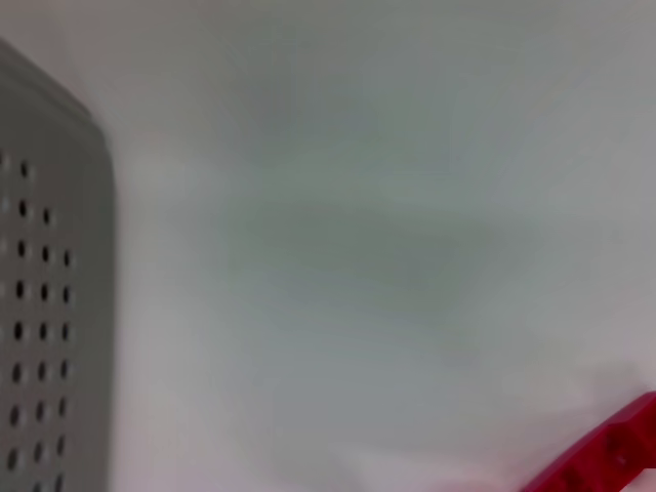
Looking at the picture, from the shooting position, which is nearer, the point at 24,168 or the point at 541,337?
the point at 24,168

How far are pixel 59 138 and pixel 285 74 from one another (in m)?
0.079

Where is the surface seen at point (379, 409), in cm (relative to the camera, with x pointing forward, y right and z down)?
(19.6, 1.8, 5.0)

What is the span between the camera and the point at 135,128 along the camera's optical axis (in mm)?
223

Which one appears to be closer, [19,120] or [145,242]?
[19,120]

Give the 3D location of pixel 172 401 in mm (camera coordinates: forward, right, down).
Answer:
(207, -49, 50)

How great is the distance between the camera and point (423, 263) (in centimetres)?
20.0

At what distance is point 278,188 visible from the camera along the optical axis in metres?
0.211

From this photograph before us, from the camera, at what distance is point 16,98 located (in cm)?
15.7

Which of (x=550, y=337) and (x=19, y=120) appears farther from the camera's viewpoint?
(x=550, y=337)

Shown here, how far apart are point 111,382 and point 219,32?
4.92 inches

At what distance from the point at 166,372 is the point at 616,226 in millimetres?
151

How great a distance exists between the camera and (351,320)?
0.661 feet

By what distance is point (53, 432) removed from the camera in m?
0.164

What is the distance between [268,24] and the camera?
0.220 m

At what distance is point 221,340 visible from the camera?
20.7cm

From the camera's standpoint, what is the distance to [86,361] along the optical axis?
0.182m

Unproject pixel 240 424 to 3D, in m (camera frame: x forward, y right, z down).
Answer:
(0.203, -0.026, 0.057)

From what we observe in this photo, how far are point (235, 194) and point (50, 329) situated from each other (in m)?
0.075

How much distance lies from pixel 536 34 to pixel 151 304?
0.510 ft

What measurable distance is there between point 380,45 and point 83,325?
0.428 feet
